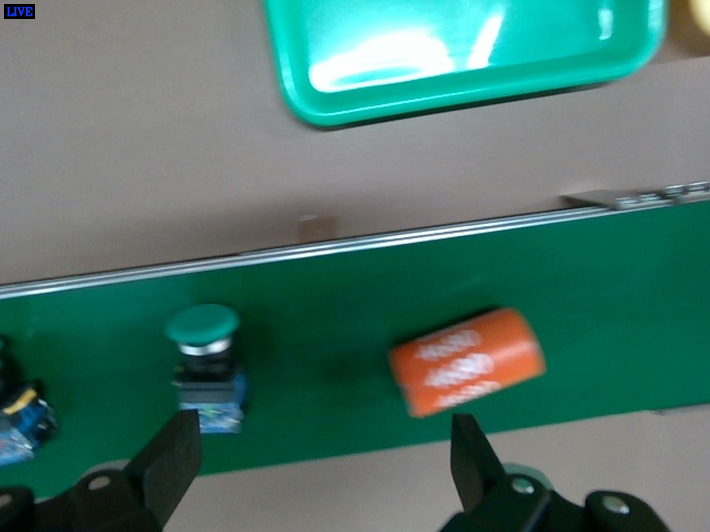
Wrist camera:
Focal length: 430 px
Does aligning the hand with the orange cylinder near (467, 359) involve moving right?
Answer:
yes
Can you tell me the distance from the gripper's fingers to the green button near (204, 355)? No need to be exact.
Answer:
about 123 mm
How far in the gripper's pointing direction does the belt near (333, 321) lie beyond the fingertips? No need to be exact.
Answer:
about 114 mm
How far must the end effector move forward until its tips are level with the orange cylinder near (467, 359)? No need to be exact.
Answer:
about 97 mm
